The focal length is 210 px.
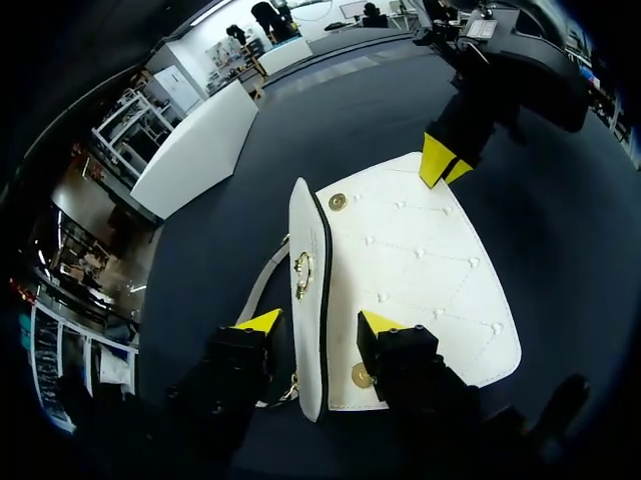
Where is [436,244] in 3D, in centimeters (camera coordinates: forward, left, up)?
(14.3, -8.7, -0.5)

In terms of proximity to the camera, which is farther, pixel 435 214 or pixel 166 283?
pixel 166 283

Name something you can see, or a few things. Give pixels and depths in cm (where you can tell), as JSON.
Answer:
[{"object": "gold snap", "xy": [337, 202], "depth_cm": 20.4}, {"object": "grey strap", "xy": [259, 284], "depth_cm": 24.8}, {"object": "gold clasp", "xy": [303, 273]}]

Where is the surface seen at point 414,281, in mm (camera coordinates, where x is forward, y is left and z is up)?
(139, -67, -31)

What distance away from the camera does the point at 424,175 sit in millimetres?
163

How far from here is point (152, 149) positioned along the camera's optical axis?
2.40m

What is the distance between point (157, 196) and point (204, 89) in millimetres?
5253

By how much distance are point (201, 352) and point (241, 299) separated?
0.352 feet

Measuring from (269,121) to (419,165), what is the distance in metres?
0.49

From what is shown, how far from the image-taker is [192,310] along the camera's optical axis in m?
0.28

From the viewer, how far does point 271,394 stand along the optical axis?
172mm

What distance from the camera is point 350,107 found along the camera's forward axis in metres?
0.38

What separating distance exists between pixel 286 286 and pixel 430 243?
0.16 metres

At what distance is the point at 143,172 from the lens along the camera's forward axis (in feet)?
1.42

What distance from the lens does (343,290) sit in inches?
5.96

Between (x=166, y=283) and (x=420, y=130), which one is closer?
(x=420, y=130)

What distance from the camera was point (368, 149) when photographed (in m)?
0.29

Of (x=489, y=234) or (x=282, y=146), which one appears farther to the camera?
(x=282, y=146)
